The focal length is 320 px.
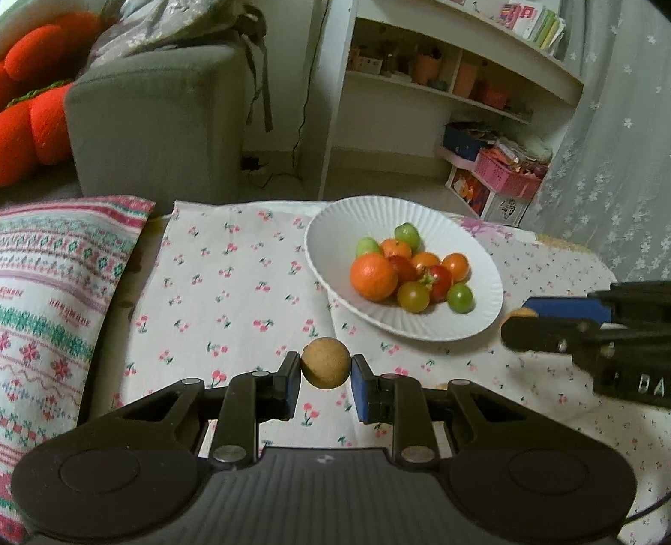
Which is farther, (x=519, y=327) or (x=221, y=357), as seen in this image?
(x=221, y=357)

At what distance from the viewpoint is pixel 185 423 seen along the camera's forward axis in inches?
2.75

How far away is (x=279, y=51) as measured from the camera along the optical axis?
35.34 inches

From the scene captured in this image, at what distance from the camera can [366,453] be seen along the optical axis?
6.1 centimetres

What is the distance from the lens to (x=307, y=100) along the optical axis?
944 mm

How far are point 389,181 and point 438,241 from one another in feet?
3.333

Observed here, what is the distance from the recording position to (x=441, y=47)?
3.129 feet

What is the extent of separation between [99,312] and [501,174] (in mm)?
1267

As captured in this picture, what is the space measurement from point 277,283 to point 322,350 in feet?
0.582

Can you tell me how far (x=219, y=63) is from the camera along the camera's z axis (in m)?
0.291

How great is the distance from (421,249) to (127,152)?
0.365m

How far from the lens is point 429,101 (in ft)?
3.905

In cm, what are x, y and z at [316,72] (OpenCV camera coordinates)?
(-5.6, -63.5, 86.8)

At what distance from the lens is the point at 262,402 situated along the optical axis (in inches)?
3.86

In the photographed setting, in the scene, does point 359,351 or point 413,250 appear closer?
point 359,351

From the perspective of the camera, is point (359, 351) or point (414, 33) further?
point (414, 33)

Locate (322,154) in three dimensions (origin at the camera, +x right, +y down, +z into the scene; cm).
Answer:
(-3.7, -34.2, 88.4)
